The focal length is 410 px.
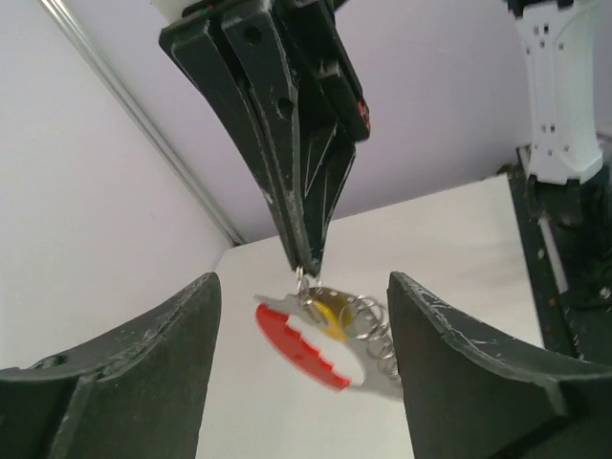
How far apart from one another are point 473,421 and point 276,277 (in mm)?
821

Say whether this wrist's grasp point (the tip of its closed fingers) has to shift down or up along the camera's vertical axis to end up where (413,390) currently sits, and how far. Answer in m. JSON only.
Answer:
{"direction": "down", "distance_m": 0.027}

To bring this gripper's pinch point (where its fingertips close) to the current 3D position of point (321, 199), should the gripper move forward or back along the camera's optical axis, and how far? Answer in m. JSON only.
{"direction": "forward", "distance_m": 0.072}

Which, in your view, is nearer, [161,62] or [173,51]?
[173,51]

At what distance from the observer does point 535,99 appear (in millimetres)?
452

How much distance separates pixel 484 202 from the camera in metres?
0.749

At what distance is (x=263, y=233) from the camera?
1126 millimetres

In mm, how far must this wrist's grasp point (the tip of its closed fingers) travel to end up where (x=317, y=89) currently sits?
103

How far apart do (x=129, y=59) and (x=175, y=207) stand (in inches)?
13.42

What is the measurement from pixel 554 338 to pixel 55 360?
56.5cm

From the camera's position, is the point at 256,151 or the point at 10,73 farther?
the point at 10,73

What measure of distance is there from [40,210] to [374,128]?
0.649m

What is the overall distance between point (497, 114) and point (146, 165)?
75.9cm

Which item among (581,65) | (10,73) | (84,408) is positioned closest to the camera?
(84,408)

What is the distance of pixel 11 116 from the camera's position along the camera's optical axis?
719mm

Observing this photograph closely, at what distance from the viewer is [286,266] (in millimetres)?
897

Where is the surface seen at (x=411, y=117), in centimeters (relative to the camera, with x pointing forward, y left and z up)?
(82.1, -21.1, 22.5)

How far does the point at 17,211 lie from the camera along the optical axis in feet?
2.265

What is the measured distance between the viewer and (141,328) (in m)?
0.094

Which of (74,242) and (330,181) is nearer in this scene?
(330,181)

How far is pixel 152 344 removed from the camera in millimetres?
86

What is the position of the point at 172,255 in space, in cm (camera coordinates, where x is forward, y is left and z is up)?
(96.3, 31.2, -6.1)

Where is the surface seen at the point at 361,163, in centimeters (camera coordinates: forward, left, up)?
(91.3, -12.4, 14.6)

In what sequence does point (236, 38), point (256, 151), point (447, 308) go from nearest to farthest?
point (447, 308)
point (236, 38)
point (256, 151)

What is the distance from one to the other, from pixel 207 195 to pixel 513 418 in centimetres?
105.7

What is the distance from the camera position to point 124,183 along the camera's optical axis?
0.890 meters

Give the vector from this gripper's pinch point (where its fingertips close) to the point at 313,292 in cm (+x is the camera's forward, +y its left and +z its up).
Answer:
(6.6, -0.4, -1.4)
